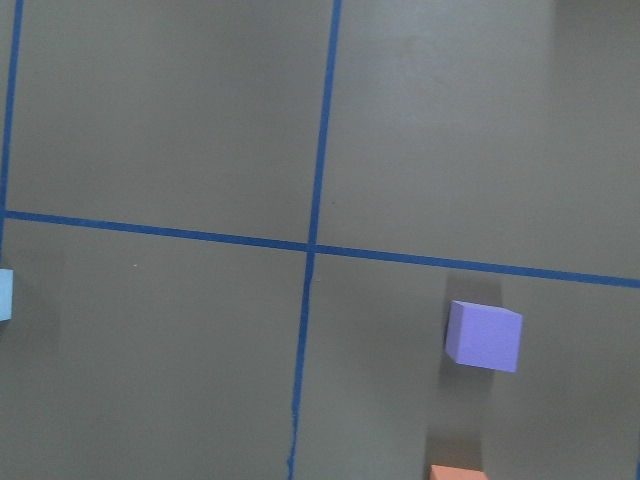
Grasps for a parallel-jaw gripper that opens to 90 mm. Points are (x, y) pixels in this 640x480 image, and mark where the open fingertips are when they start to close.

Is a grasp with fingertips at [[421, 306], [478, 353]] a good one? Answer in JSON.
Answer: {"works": false, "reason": "finger_hits_object"}

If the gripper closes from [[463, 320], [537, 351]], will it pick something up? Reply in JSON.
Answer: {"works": false, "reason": "finger_hits_object"}

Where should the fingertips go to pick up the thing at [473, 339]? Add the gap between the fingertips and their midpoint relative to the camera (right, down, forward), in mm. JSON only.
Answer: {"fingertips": [[475, 371], [481, 294]], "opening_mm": 85, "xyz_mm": [175, 105, 511]}

